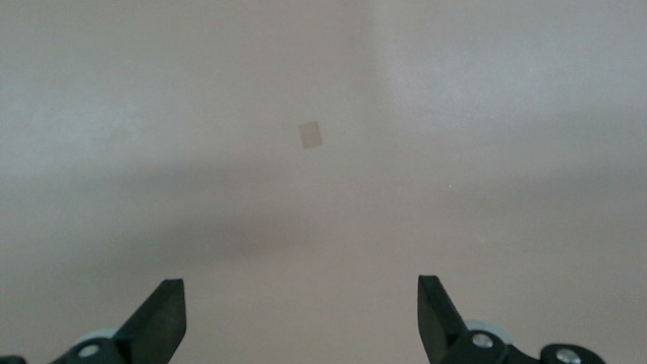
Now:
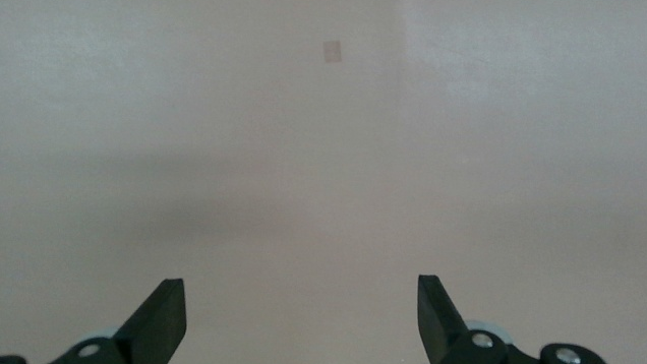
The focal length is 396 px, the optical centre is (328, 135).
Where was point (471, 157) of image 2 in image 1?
[490, 235]
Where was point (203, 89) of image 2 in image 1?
[165, 200]
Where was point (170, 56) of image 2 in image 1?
[121, 166]
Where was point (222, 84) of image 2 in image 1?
[186, 191]
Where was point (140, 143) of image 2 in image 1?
[99, 272]
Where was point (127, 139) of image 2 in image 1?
[83, 269]
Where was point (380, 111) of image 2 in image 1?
[376, 197]
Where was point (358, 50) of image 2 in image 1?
[340, 129]
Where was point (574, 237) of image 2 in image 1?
[628, 313]
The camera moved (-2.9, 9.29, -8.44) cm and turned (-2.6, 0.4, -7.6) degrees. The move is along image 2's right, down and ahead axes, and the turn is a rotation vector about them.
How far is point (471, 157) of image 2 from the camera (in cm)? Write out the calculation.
Same point in image 1: (490, 235)
Lens distortion: small
Corrected for the turn = (490, 235) rotated by (2.6, -0.4, 7.6) degrees = (472, 236)
Disparity in y = 236 - 157 = 79 px
Pixels from centre = 236 - 135 = 101 px
Depth = (focal length × move down - pixels from centre × move ahead) / disparity = (396 × 9.29 - 101 × (-8.44)) / 79 = (3678.84 - (-852.44)) / 79 = 4531.28 / 79 = 57.4 cm
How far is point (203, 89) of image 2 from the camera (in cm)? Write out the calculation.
Same point in image 1: (165, 200)
Lens distortion: small
Corrected for the turn = (165, 200) rotated by (2.6, -0.4, 7.6) degrees = (157, 160)
Disparity in y = 160 - 89 = 71 px
Pixels from centre = 160 - 135 = 25 px
Depth = (focal length × move down - pixels from centre × move ahead) / disparity = (396 × 9.29 - 25 × (-8.44)) / 71 = (3678.84 - (-211)) / 71 = 3889.84 / 71 = 54.8 cm
